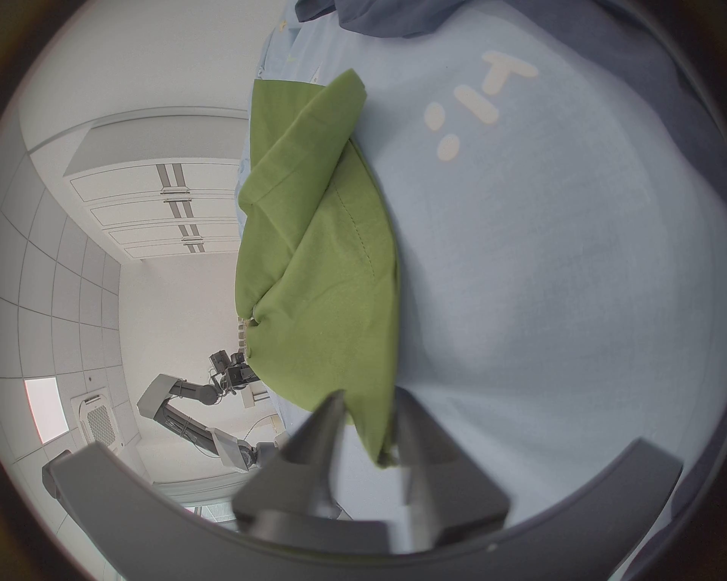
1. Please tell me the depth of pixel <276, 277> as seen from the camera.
Depth: 20.3 cm.
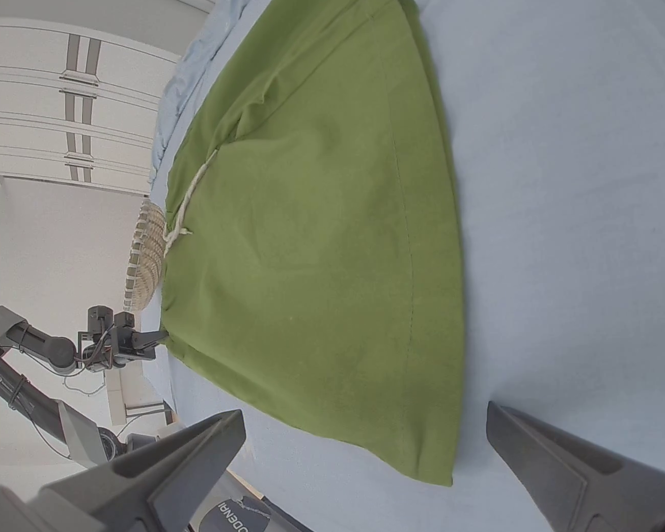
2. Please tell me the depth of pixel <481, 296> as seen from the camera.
Depth: 8.7 cm.
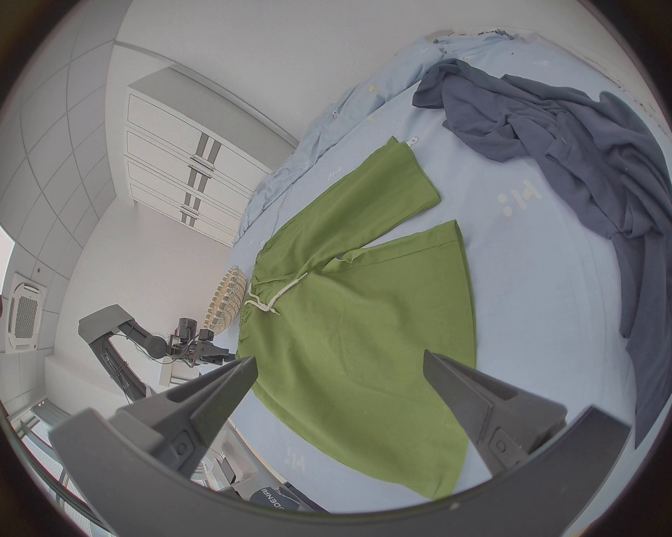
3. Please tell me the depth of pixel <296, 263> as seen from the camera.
Depth: 35.8 cm.
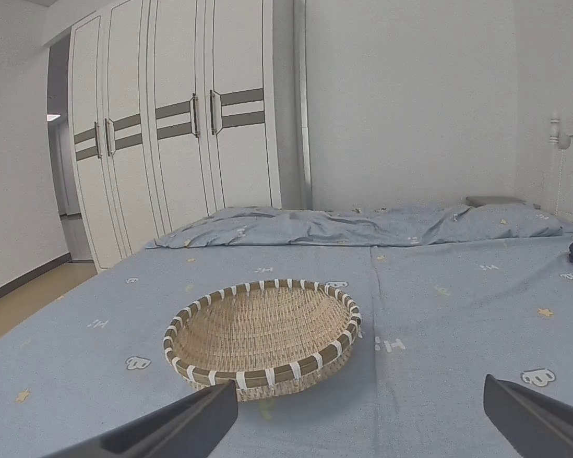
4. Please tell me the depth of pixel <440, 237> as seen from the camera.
Depth: 79.2 cm.
